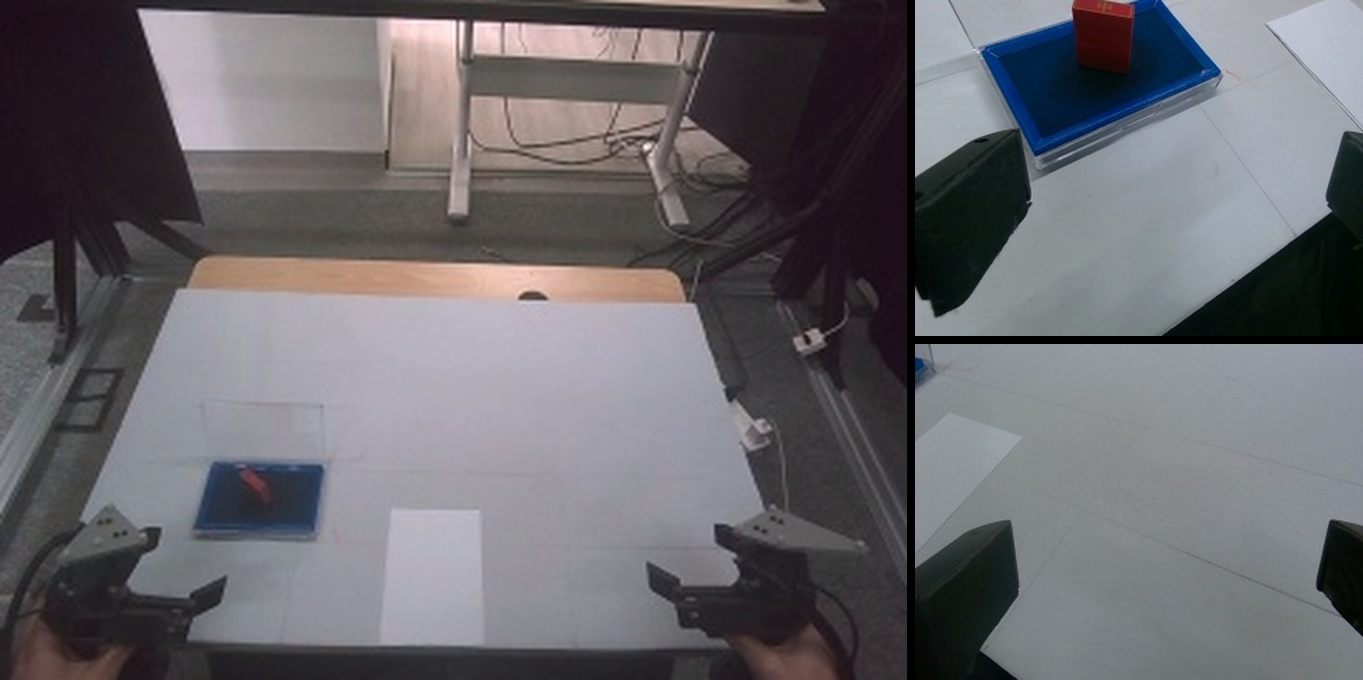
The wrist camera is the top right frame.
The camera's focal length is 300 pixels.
The 3D distance between the small red box at pixel [1102, 34] and the blue tray at pixel [1063, 91] comes to 4.1cm.
In camera coordinates, the blue tray at pixel [1063, 91] has a depth of 18.9cm.
From the viewpoint of this photo, point [1150, 118] is 20.3cm away.
The distance from point [1092, 171] to point [1084, 34] is 8.0cm.
Point [1150, 118] and point [939, 59] sit about 14.5cm from each other.
In the real scene, point [1000, 62] and point [1078, 122] are separated by 6.5cm, point to point.
The distance from the camera to point [1084, 34] is 17.7cm.
The small red box at pixel [1102, 34] is at a depth of 17.6cm.
